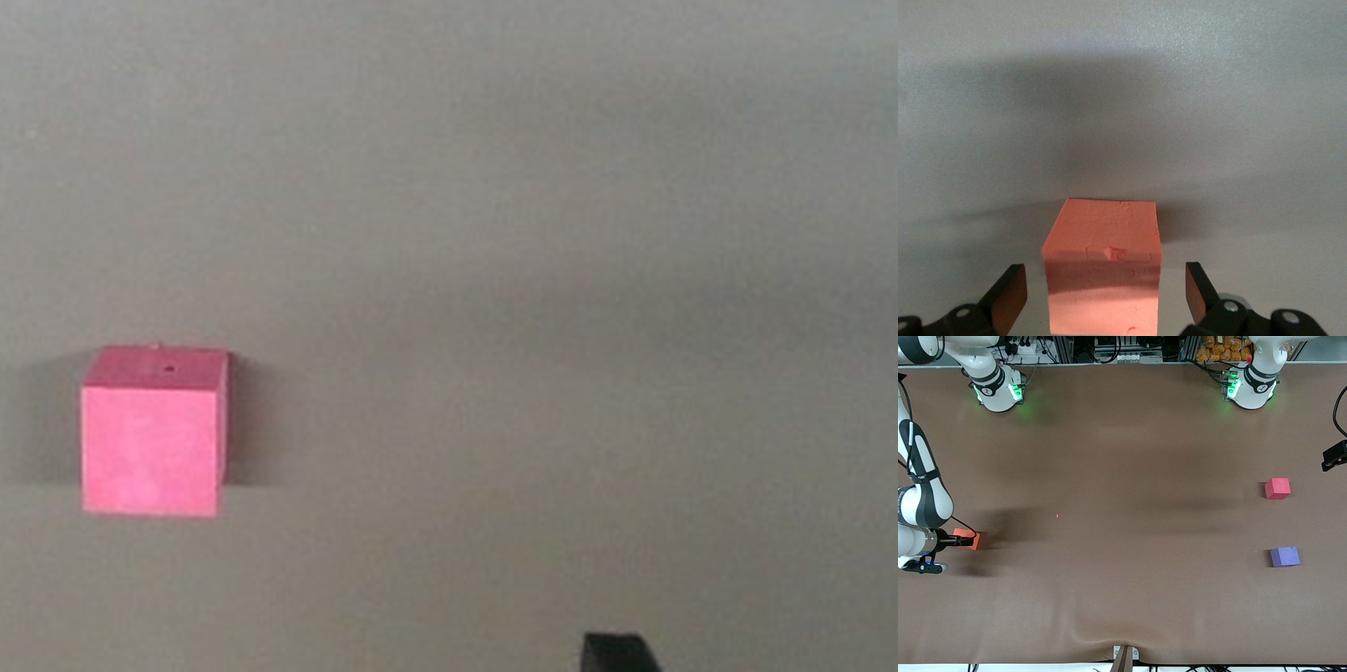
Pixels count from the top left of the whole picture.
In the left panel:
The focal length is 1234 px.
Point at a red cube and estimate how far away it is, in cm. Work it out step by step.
Position in the image: (156, 428)
Opposite edges: (149, 513), (156, 345)
Size in pixels = sqrt((156 - 149)^2 + (513 - 345)^2) = 168 px
Real size: about 7.8 cm
Distance from the camera = focal length * real size / size in pixels = 1234 * 7.8 / 168 = 57.3 cm
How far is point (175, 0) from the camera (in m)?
0.557
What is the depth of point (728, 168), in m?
0.569
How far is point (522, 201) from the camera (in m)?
0.574
